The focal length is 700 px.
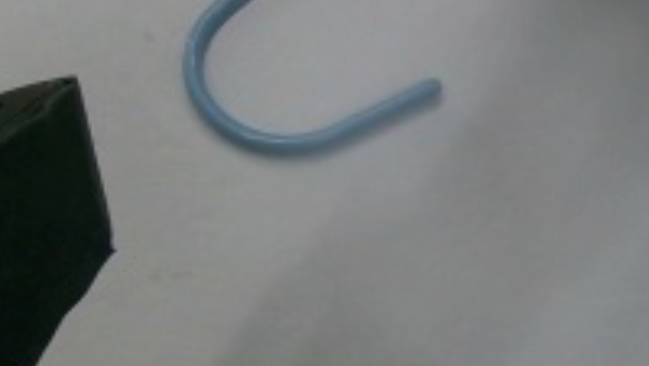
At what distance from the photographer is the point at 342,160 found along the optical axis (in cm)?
16.0

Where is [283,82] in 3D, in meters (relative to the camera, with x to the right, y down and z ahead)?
(-0.009, -0.024, 0.169)

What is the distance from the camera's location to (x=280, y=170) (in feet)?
0.52

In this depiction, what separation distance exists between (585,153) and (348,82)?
59 millimetres

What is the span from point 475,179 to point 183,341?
2.81 inches

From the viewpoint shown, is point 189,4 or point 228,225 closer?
point 228,225

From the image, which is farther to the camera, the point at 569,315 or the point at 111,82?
the point at 111,82

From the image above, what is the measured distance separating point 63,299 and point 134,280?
0.07m

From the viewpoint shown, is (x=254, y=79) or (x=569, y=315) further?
(x=254, y=79)

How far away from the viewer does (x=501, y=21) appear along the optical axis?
177 millimetres

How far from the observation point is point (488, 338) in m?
0.14

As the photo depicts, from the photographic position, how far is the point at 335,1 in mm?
179

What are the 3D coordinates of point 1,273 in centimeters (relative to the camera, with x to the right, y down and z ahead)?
(-3.1, 0.9, 7.2)

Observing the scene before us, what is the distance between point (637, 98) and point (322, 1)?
0.08 meters

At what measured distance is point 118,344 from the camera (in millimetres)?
144

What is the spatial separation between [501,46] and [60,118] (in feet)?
0.39

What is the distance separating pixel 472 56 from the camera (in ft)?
0.56

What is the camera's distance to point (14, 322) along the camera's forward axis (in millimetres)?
75

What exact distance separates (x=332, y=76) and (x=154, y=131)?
0.140 ft

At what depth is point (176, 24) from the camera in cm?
17.6

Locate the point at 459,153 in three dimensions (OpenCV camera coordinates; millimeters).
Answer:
(32, -7, 161)
